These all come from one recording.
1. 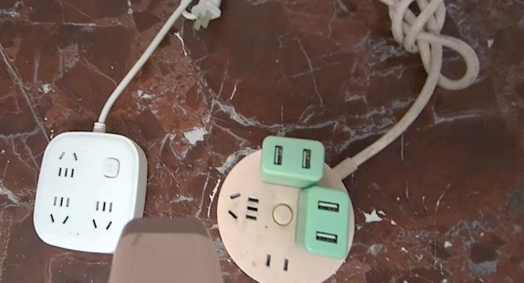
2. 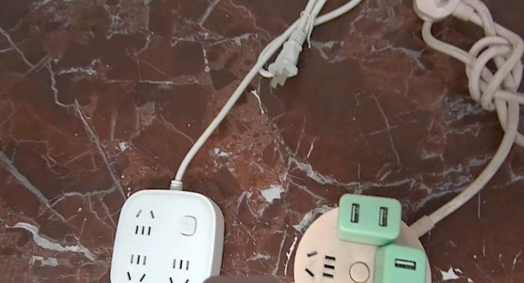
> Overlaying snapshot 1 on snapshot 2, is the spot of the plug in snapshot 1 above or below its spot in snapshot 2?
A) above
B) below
A) above
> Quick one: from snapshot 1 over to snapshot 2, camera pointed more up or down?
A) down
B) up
B) up
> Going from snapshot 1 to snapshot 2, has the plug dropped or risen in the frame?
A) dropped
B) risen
A) dropped
